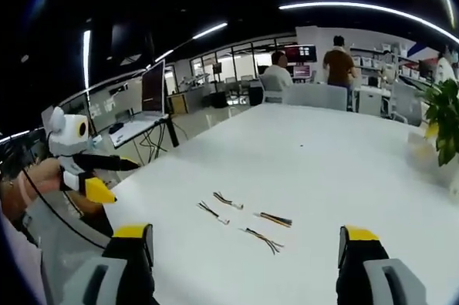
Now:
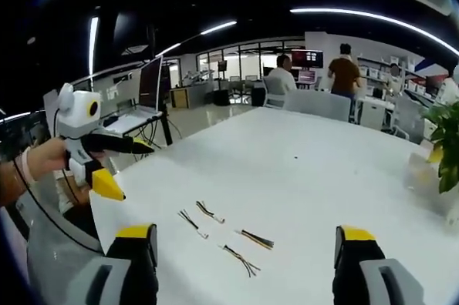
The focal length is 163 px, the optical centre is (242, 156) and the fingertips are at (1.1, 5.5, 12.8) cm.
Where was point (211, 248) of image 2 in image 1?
[233, 232]
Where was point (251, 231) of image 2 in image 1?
[269, 213]
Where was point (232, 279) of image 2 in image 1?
[257, 259]
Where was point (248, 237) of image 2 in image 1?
[267, 218]
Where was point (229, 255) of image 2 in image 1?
[251, 236]
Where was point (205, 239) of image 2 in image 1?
[226, 224]
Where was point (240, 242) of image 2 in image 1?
[260, 223]
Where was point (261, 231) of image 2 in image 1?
[278, 211]
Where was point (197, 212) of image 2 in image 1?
[215, 202]
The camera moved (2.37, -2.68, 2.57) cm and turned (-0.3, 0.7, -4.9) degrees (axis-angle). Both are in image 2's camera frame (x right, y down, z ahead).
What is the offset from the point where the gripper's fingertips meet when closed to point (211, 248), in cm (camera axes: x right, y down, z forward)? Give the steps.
Same point in image 1: (233, 232)
Lens distortion: too large to triangulate
Depth by eye ~ 25.8 cm
Right of the camera ~ -5.6 cm
Down from the camera ~ 16.8 cm
From the fingertips = (right, down, depth) - fingertips = (-5.6, 16.8, 25.8) - (1.1, 5.5, 12.8) = (-6.7, 11.3, 13.0) cm
Between the fingers? no
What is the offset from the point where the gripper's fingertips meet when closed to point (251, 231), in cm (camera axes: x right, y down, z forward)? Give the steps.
Same point in image 1: (269, 213)
Lens distortion: too large to triangulate
Depth by eye ~ 29.0 cm
Right of the camera ~ 1.6 cm
Down from the camera ~ 14.7 cm
From the fingertips = (right, down, depth) - fingertips = (1.6, 14.7, 29.0) - (1.1, 5.5, 12.8) = (0.5, 9.2, 16.2) cm
Between the fingers? no
